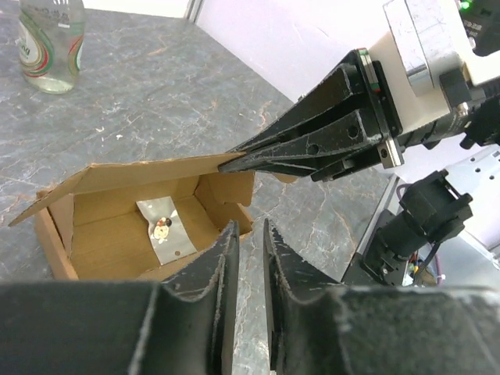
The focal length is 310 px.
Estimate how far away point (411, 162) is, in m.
0.75
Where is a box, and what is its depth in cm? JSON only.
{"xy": [91, 226], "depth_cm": 30.5}
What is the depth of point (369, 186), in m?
0.67
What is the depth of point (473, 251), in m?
0.70
